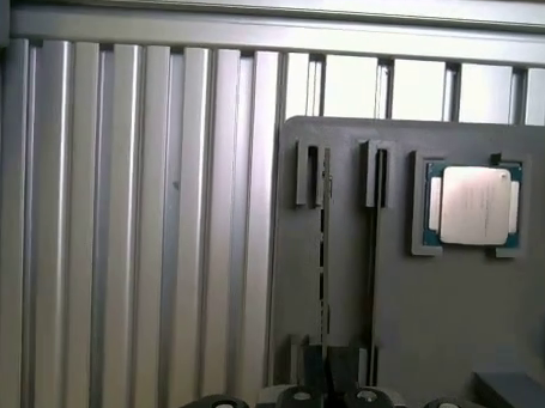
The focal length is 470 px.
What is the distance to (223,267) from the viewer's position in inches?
10.76

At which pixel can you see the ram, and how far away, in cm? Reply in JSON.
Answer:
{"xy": [325, 247], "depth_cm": 26.5}

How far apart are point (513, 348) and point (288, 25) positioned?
0.749 feet

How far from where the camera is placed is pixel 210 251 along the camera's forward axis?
0.274 metres

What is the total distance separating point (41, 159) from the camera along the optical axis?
0.273 meters

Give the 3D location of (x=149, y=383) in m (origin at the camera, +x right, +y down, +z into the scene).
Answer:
(-0.072, 0.105, 0.272)

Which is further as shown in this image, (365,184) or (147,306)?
(147,306)

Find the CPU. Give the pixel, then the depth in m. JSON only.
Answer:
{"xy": [472, 206], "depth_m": 0.251}

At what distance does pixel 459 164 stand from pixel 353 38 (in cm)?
9.4

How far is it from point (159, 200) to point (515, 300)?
0.698ft

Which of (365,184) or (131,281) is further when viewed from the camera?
(131,281)

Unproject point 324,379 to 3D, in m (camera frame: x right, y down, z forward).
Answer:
(0.013, 0.046, 0.120)

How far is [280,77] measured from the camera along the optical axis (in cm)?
27.5

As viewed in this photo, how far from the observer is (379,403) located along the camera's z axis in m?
0.103

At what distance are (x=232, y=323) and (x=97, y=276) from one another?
83 millimetres

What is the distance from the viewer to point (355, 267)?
0.868 feet

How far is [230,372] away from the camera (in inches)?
10.75

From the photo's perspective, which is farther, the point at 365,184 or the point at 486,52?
the point at 486,52

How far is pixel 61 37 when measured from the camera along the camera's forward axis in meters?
0.273

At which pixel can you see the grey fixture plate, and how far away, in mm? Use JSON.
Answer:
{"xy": [465, 316], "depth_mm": 264}
